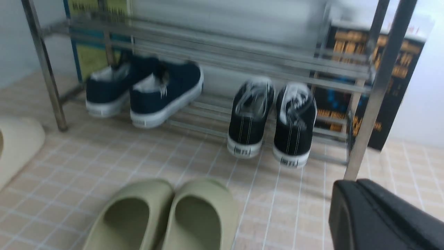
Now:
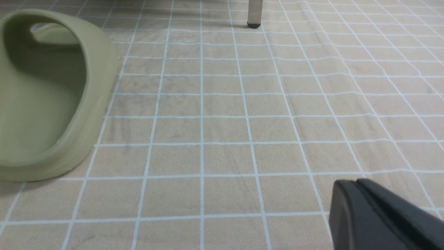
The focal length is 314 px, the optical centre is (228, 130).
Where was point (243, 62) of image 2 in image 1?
[327, 241]
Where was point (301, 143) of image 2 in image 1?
out of view
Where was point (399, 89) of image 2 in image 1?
out of view
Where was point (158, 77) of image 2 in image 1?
[261, 244]
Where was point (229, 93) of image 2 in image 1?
out of view
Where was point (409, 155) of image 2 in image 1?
out of view
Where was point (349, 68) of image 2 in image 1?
out of view
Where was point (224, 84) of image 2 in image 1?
out of view
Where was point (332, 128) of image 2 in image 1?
out of view
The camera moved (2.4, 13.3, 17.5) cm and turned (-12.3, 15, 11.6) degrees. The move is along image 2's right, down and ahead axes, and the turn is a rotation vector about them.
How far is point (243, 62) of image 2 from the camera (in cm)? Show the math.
Match in image 1: (327, 241)
Lens distortion: small
Corrected for the turn = (327, 241) rotated by (12.3, -15, -11.6) degrees = (251, 154)
Disparity in y = 154 - 62 = 92 px
Pixels from centre = 154 - 130 = 24 px
Depth = (focal length * move down - pixels from centre * move ahead) / disparity = (314 * 13.3 - 24 * 17.5) / 92 = (4176.2 - 420) / 92 = 3756.2 / 92 = 40.8 cm
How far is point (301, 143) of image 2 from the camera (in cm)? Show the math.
Match in image 1: out of view, so can't triangulate
Depth by eye: about 31.4 cm
